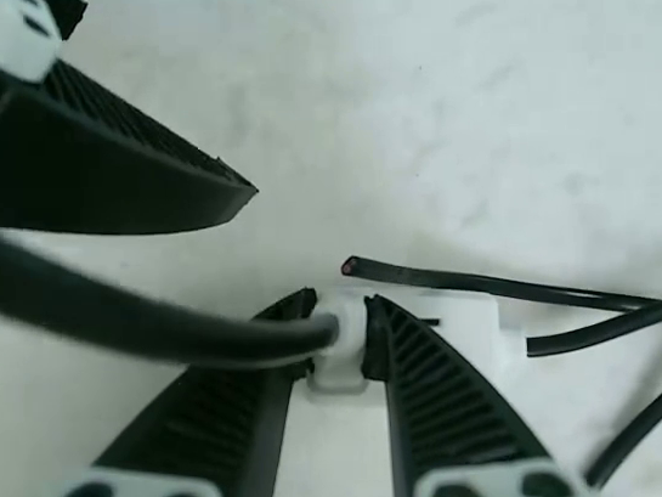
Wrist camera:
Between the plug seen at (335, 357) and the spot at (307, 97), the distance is 82 mm.
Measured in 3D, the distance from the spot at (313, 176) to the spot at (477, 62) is 63 mm.
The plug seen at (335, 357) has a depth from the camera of 127 mm.
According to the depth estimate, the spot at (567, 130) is 163 mm from the camera.
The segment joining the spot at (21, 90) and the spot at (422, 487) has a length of 79 mm.
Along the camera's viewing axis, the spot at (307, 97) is 167 mm out.
